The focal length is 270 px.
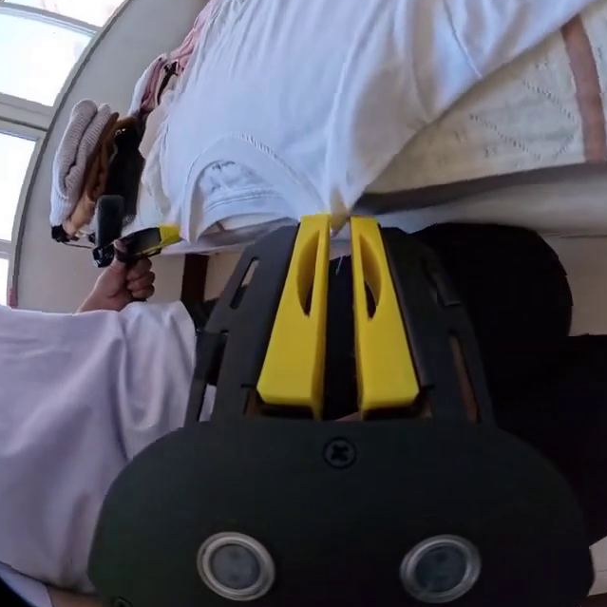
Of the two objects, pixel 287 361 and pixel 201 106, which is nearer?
pixel 287 361

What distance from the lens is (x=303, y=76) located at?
13.9 centimetres

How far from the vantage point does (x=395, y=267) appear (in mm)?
88

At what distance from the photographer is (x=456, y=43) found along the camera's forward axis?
66 millimetres

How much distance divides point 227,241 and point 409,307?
352 millimetres

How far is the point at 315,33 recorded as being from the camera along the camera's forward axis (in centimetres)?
12.7

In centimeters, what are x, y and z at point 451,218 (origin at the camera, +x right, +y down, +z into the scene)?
(11.0, -6.1, 17.1)

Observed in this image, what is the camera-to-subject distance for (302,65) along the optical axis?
0.14m

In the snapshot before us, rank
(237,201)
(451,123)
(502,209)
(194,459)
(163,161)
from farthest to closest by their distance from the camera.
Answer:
1. (163,161)
2. (237,201)
3. (502,209)
4. (451,123)
5. (194,459)

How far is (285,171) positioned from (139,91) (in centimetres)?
80.9

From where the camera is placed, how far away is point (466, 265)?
0.503 ft

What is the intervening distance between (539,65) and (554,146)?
41 millimetres

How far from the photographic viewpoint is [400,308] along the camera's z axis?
79mm

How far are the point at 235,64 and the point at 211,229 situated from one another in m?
0.22

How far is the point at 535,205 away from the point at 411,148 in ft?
0.31

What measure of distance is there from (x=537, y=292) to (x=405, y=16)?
0.18m

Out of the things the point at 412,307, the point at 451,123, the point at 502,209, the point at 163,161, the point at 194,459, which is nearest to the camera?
the point at 194,459

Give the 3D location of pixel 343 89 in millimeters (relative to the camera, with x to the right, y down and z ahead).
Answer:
(18, -112, 110)

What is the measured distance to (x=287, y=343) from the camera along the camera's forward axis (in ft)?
0.24

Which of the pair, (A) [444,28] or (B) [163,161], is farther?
(B) [163,161]

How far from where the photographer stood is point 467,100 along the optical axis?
89mm

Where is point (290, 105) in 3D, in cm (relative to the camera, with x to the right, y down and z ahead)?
(-1.4, -13.4, 15.2)

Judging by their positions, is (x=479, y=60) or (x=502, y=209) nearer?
(x=479, y=60)
